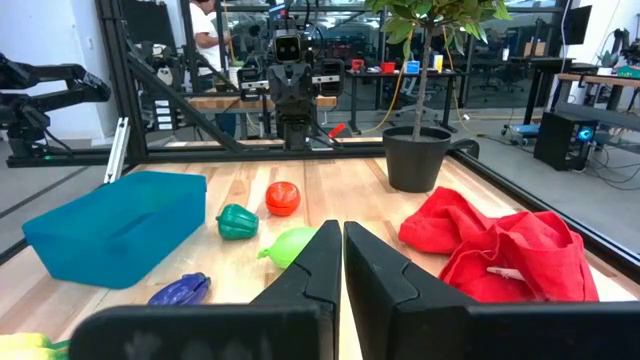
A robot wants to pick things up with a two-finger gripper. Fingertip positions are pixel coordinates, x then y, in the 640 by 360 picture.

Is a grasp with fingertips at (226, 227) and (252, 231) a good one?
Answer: No

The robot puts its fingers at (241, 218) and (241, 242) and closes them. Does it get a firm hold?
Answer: Yes

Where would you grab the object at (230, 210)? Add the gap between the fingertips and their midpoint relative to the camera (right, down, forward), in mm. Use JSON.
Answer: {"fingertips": [[215, 226], [264, 233]], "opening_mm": 75, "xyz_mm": [-107, 68, 443]}

